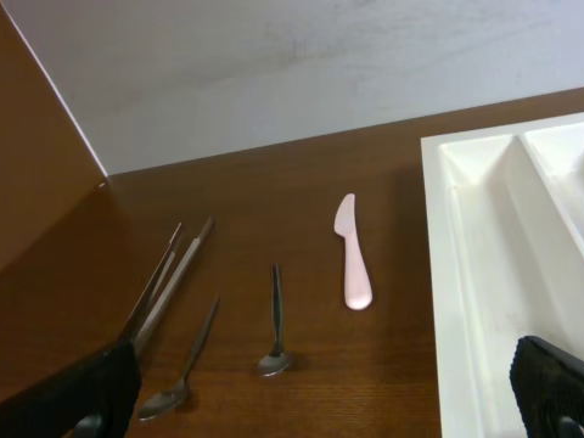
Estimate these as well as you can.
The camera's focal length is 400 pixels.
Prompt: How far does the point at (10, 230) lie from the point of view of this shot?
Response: 578 millimetres.

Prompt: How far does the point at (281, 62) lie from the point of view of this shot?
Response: 555 millimetres.

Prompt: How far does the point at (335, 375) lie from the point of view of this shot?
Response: 267 millimetres.

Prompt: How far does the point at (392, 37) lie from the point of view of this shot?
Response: 501 millimetres.

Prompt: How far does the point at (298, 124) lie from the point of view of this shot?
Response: 603 millimetres.

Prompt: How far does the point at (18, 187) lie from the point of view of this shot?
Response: 598 millimetres.

